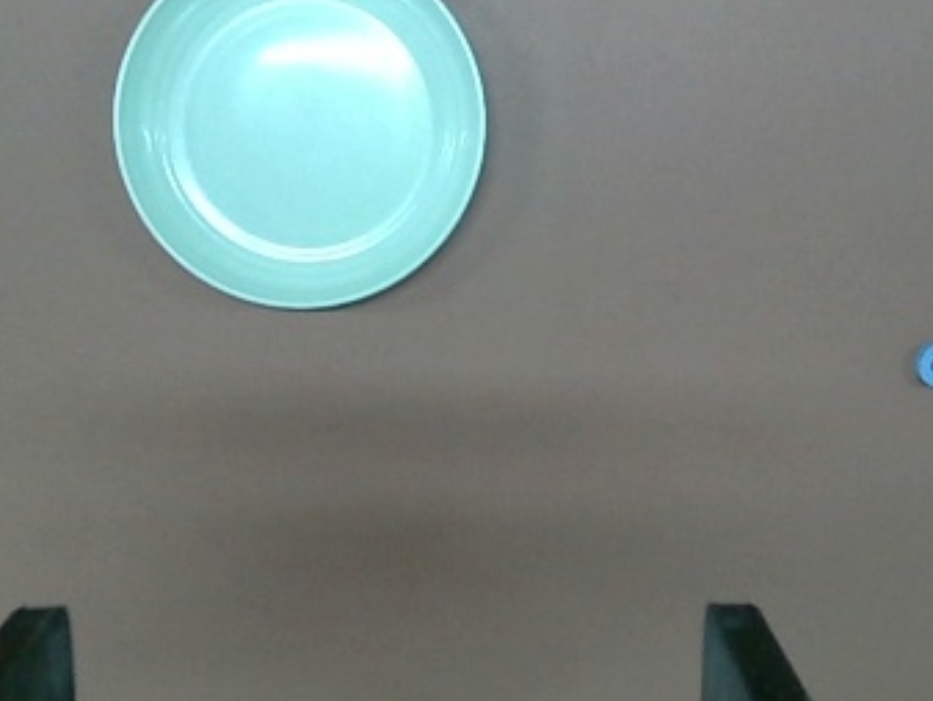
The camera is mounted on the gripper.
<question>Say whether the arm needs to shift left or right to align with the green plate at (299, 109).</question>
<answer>left</answer>
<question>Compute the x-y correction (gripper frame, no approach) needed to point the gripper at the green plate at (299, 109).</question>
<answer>left by 7.7 centimeters; up by 8.8 centimeters</answer>
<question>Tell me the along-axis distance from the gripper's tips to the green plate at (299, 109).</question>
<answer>43.1 centimeters</answer>
